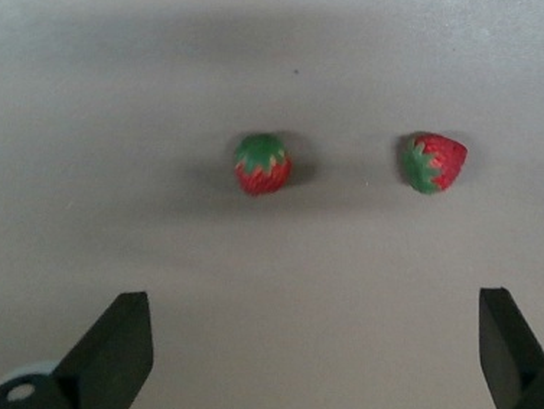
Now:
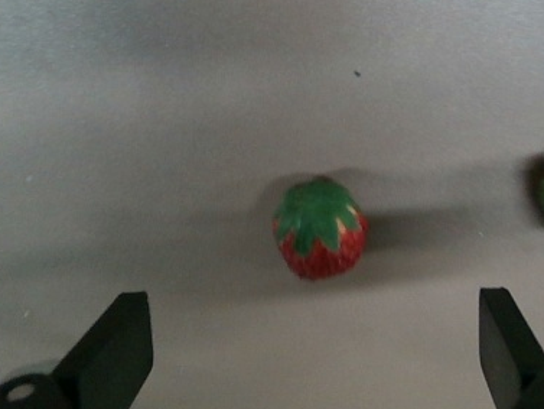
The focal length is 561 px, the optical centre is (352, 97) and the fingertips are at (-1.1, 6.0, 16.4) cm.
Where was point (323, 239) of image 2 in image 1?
[261, 166]
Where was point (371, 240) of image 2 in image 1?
[294, 177]
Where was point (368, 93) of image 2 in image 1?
[302, 84]
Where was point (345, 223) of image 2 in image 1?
[276, 159]
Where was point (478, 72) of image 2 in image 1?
[371, 78]
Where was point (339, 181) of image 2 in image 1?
[277, 137]
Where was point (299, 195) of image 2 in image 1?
[249, 140]
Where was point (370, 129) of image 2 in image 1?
[300, 107]
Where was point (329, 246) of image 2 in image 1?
[263, 171]
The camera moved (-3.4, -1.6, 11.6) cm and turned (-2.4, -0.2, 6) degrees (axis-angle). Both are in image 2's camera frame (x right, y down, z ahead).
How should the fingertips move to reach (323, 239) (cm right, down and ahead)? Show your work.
Match in image 1: (261, 166)
Lens distortion: small
With the camera's turn undone = (261, 166) rotated by (2.4, 0.2, -6) degrees = (270, 151)
Shift in y = 151 - 239 = -88 px
Pixels from centre = 151 - 97 = 54 px
Depth = (focal length * move down - pixels from centre * move ahead) / shift = (561 * (-1.6) - 54 * 11.6) / (-88) = (-897.6 - 626.4) / (-88) = -1524 / (-88) = 17.3 cm
Right of the camera = (x - centre x) * depth / focal length = (323 - 352) * 17.3 / 561 = -0.9 cm
Down from the camera = (y - centre y) * depth / focal length = (239 - 97) * 17.3 / 561 = 4.4 cm
From the fingertips = (right, down, depth) - fingertips = (-0.9, 4.4, 17.3) - (-1.1, 6.0, 16.4) = (0.2, -1.6, 0.9) cm
Would the fingertips close on that exact spot? maybe
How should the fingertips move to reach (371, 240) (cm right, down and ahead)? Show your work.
Match in image 1: (294, 177)
Lens distortion: small
With the camera's turn undone = (294, 177) rotated by (2.4, 0.2, -6) degrees = (304, 159)
Shift in y = 159 - 240 = -81 px
Pixels from centre = 159 - 97 = 62 px
Depth = (focal length * move down - pixels from centre * move ahead) / shift = (561 * (-1.6) - 62 * 11.6) / (-81) = (-897.6 - 719.2) / (-81) = -1616.8 / (-81) = 20.0 cm
Right of the camera = (x - centre x) * depth / focal length = (371 - 352) * 20.0 / 561 = 0.7 cm
Down from the camera = (y - centre y) * depth / focal length = (240 - 97) * 20.0 / 561 = 5.1 cm
From the fingertips = (right, down, depth) - fingertips = (0.7, 5.1, 20.0) - (-1.1, 6.0, 16.4) = (1.8, -0.9, 3.6) cm
Would the fingertips close on that exact spot? no
